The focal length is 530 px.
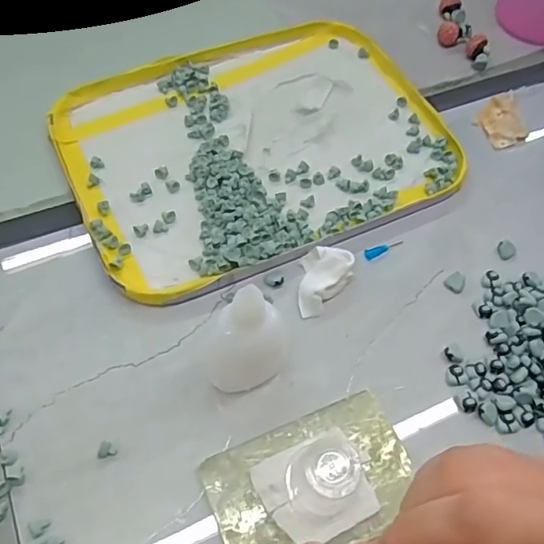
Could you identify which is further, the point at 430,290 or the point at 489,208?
the point at 489,208

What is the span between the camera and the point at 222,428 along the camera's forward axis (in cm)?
29.2

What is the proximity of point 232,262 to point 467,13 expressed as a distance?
0.358 metres

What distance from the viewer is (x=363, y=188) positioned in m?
0.382

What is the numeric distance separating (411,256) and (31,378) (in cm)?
25.0

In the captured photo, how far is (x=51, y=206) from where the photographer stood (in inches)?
14.37

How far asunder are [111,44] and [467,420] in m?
0.555

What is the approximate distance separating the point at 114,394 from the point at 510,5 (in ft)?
1.531

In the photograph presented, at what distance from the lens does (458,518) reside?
0.536 ft

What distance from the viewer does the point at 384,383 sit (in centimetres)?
31.1

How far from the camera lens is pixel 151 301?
0.325m

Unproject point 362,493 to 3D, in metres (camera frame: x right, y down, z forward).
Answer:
(0.046, 0.114, 0.274)

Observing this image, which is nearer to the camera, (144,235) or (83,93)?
(144,235)

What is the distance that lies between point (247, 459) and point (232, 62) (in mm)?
320

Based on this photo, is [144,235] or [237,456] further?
[144,235]

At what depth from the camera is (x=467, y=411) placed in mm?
303

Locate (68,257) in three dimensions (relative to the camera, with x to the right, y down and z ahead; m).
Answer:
(-0.131, -0.010, 0.343)

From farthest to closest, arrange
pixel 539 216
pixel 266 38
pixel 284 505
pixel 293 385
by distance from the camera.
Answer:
pixel 266 38
pixel 539 216
pixel 293 385
pixel 284 505

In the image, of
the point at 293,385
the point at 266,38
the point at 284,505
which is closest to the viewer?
the point at 284,505

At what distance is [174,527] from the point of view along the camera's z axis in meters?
0.268

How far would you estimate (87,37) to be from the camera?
1.982 feet

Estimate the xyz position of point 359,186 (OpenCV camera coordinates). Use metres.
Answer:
(0.063, -0.062, 0.381)

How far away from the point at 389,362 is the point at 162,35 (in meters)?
0.504
